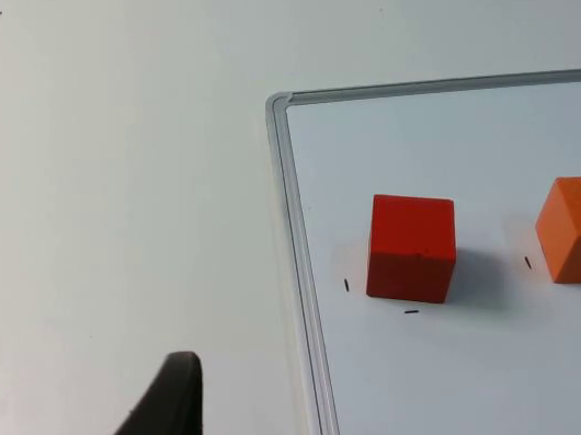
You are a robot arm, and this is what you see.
**Question:** In this photo, which edge of the red cube near 411,242 faces toward the orange cube near 557,226: right or left?
**Answer:** right

**Question:** If paper is unrolled rightward across the image from beyond both, which of the orange cube near 557,226 or the red cube near 411,242 vanishes under it second?
**Answer:** the orange cube

